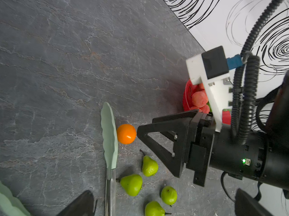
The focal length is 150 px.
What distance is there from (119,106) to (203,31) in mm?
462

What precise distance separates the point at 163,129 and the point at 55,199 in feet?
0.512

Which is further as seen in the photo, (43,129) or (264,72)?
(264,72)

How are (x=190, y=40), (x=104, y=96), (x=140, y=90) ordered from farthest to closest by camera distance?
(x=190, y=40)
(x=140, y=90)
(x=104, y=96)

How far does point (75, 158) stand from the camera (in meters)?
0.225

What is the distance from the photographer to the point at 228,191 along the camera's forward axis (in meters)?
0.470

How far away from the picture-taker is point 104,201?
9.23 inches

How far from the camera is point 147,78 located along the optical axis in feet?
1.123

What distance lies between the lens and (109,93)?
0.279m

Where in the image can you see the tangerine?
[126,133]

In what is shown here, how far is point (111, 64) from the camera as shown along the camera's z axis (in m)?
0.293

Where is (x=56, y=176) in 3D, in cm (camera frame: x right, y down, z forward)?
(-10.9, 8.2, 20.9)

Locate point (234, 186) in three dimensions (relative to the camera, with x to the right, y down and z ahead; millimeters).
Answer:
(323, 267, 505)

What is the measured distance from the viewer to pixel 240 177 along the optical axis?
0.578ft

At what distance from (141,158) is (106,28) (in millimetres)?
241

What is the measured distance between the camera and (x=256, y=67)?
115 mm

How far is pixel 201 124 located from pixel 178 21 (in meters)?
0.419

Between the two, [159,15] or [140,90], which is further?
[159,15]
